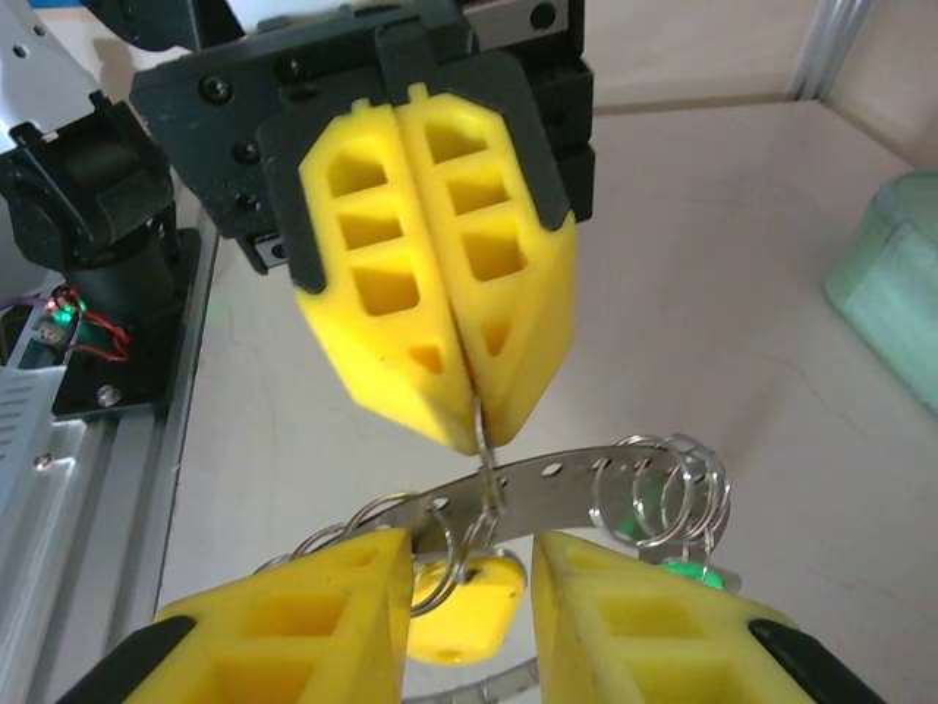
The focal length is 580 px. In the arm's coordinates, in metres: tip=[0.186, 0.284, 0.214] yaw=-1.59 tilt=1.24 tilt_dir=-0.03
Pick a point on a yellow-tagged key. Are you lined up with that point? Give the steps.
Yellow-tagged key: at (463, 631)
Where the gripper would land if lowered vertically: (473, 576)
Error right in the image ≈ -0.001 m
Error up in the image ≈ -0.004 m
Image right, in the arm's axes = (cos(yaw), sin(yaw)) = (cos(-1.59), sin(-1.59)) = (-0.019, -1.000)
Image up, in the arm's axes = (-sin(yaw), cos(yaw)) = (1.000, -0.019)
Move = error right × image right + error up × image up = -0.001 × (-0.019, -1.000) + (-0.004) × (1.000, -0.019) = (-0.004, 0.001) m
Goal = tip + move = (0.186, 0.284) + (-0.004, 0.001) = (0.182, 0.285) m
Length of the move = √((-0.004)² + 0.001²) = 0.004 m
Lined up (within 0.02 m)? 0.004 < 0.02, so yes
